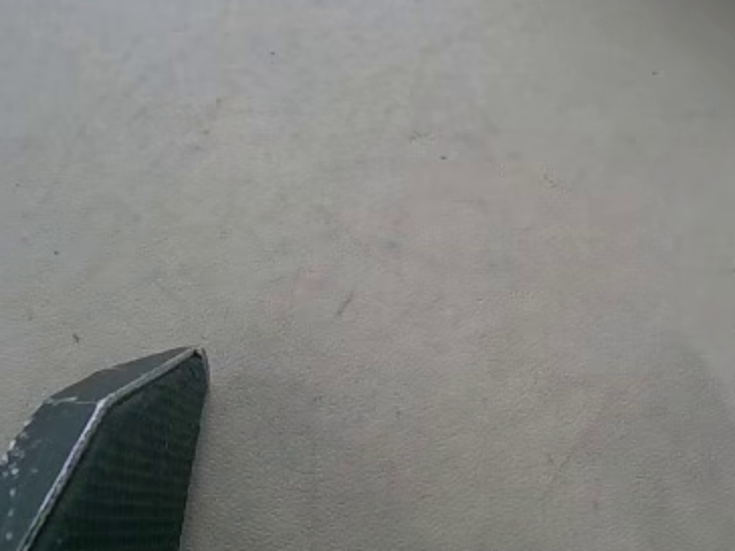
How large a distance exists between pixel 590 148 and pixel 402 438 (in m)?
0.066

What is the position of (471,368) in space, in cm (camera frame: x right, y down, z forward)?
(1.5, 1.3, 11.3)

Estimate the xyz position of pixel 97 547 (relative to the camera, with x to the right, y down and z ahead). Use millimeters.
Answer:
(-24, 24, 70)

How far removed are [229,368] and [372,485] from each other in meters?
0.026

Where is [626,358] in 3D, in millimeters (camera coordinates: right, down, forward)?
(38, 12, 116)

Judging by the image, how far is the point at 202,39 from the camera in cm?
14.4

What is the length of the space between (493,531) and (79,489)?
53 mm

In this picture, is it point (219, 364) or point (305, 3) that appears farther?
point (305, 3)

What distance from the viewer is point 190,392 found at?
0.313 ft

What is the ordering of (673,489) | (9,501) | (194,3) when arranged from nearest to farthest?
(9,501) < (673,489) < (194,3)

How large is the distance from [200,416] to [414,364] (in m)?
0.030

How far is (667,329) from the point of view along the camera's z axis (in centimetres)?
11.9

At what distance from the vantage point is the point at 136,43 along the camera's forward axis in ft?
0.466

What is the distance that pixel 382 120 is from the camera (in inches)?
5.43

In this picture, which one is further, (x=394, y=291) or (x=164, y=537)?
(x=394, y=291)

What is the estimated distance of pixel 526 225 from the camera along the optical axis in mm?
128

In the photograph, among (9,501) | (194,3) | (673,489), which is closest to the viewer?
(9,501)

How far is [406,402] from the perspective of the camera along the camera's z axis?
0.358 feet

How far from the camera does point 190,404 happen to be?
9.5cm

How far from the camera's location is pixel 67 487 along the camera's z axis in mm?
67

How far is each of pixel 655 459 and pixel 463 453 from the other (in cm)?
2.7

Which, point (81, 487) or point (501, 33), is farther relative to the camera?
point (501, 33)

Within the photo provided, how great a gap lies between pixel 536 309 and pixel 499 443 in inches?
0.91
